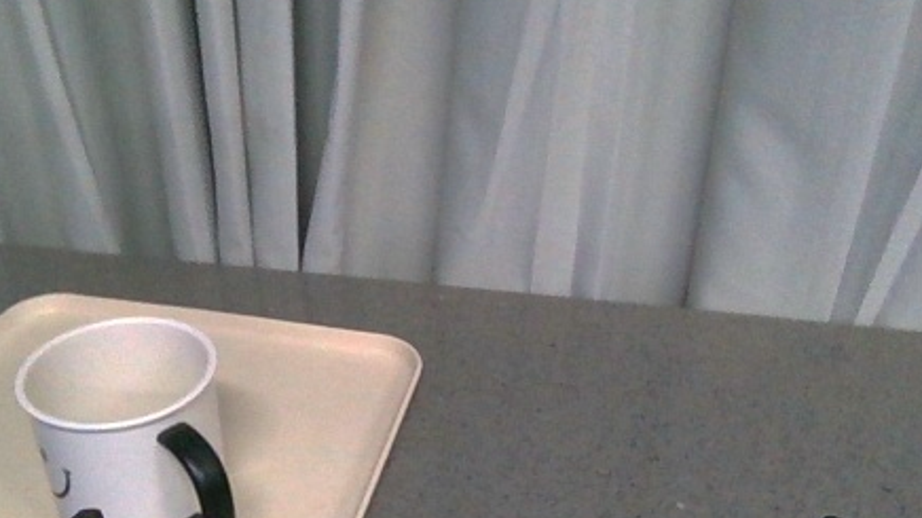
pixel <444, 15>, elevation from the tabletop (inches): 8.0
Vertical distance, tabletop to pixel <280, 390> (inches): 0.0
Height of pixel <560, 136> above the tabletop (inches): 5.2
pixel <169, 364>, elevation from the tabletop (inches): 2.3
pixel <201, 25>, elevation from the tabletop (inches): 7.6
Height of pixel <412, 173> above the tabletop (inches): 3.5
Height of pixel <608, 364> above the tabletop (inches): 0.0
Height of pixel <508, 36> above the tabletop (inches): 7.7
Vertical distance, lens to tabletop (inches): 12.0
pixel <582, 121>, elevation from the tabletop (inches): 5.6
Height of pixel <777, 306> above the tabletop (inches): 0.7
